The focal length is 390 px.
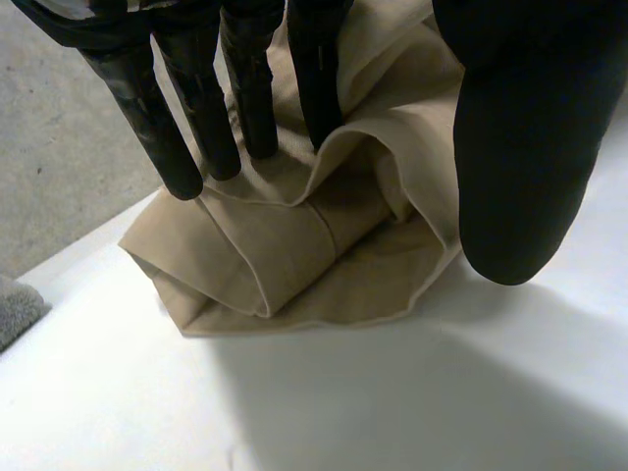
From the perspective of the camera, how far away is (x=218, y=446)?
4.61 inches

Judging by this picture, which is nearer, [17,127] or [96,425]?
[96,425]

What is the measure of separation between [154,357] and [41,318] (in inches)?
6.78

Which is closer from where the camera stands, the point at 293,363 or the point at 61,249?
the point at 293,363

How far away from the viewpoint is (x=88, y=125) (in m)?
0.51

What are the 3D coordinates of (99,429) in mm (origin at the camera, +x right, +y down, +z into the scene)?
(-82, 72, 145)

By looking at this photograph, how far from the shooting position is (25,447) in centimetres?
15.6

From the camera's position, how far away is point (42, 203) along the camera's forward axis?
50.7 cm

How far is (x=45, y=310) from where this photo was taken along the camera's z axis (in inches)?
11.21

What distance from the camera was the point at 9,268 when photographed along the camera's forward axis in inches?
19.87

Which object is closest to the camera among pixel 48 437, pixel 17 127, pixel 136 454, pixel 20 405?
pixel 136 454

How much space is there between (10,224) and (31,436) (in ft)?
1.46

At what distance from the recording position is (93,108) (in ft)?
1.68

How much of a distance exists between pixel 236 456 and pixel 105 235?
412mm

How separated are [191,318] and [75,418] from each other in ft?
0.20

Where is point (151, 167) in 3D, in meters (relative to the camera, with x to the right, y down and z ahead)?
(-0.239, -0.105, 0.562)

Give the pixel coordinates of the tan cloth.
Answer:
[266,250]

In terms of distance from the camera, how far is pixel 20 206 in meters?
0.50
